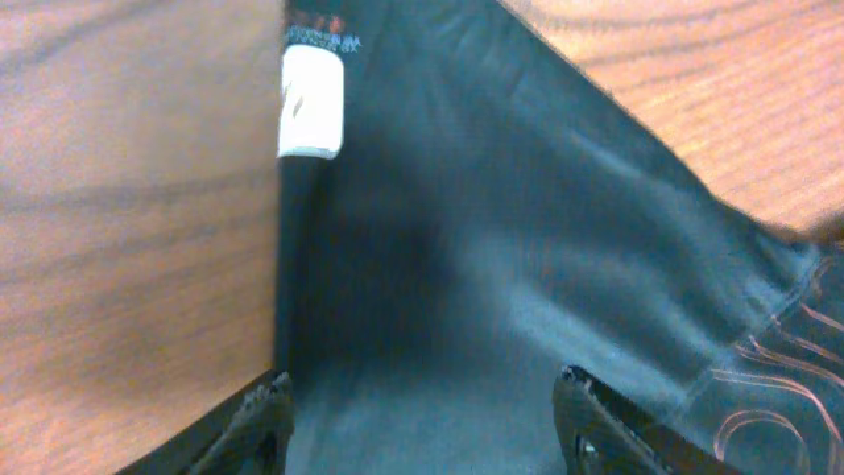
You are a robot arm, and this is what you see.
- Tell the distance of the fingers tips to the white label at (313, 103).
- 10.1 centimetres
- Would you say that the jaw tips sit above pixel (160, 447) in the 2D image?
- yes
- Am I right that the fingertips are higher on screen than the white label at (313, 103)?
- no
